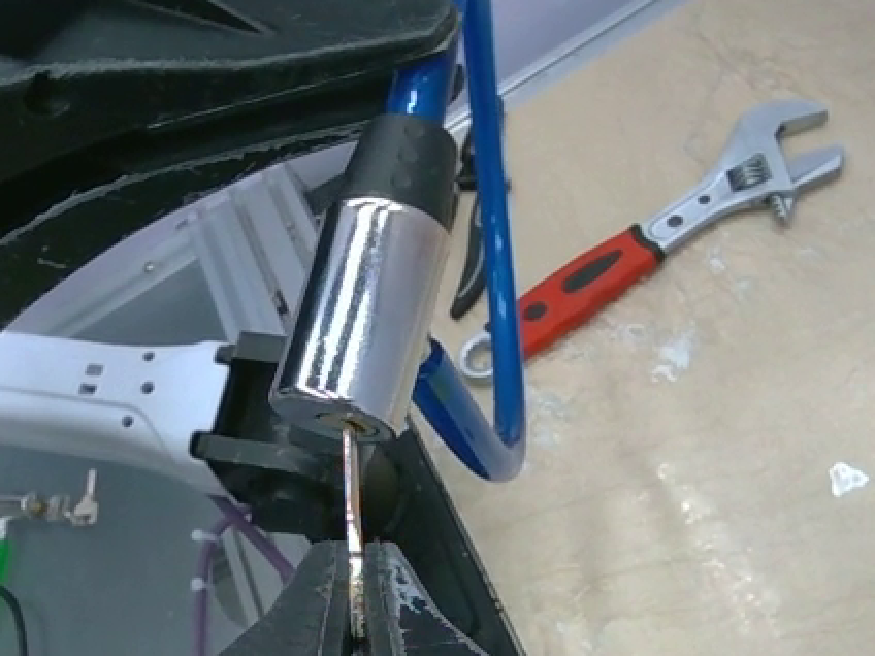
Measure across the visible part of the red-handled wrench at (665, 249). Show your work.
Actual span ≈ 21.2 cm
Edges: (544, 349), (826, 118)
Apparent span = √((826 - 544)² + (349 - 118)²) = 365 px
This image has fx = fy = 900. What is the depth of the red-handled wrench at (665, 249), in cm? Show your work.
Distance from the camera = focal length × actual span / apparent span = 900 × 21.2 / 365 = 52.3 cm
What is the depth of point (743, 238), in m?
0.51
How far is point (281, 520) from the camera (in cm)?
43.4
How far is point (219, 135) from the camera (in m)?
0.19
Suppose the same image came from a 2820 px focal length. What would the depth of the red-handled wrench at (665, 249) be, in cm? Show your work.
Distance from the camera = focal length × actual span / apparent span = 2820 × 21.2 / 365 = 163.8 cm
